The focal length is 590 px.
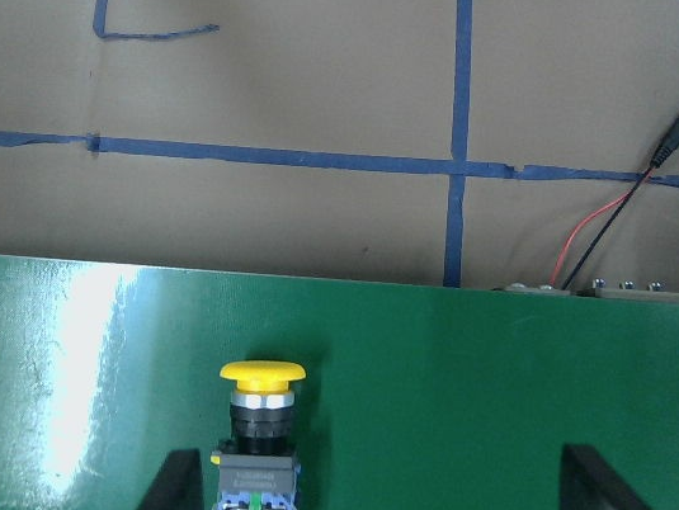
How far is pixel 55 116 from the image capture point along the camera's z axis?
1.253 ft

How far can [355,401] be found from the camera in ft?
0.943

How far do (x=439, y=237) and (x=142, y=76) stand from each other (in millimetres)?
221

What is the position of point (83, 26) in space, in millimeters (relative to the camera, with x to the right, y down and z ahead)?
(-172, -153, 389)

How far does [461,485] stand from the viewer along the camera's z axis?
0.924 ft

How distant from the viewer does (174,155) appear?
1.238 ft

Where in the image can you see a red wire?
(590, 217)

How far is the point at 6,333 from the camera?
0.295m

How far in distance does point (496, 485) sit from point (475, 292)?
0.092 meters

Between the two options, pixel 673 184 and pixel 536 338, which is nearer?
pixel 536 338

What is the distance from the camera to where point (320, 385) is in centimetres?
28.9

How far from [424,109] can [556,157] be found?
9.0 cm

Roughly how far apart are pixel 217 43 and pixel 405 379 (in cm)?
25.1

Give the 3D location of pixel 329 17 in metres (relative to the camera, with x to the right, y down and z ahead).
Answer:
(-0.007, -0.159, 0.388)

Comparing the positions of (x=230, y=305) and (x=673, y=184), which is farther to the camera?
(x=673, y=184)

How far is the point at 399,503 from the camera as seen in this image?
0.281 meters

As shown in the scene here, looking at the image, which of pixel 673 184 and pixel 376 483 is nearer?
pixel 376 483

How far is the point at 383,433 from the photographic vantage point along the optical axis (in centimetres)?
28.5
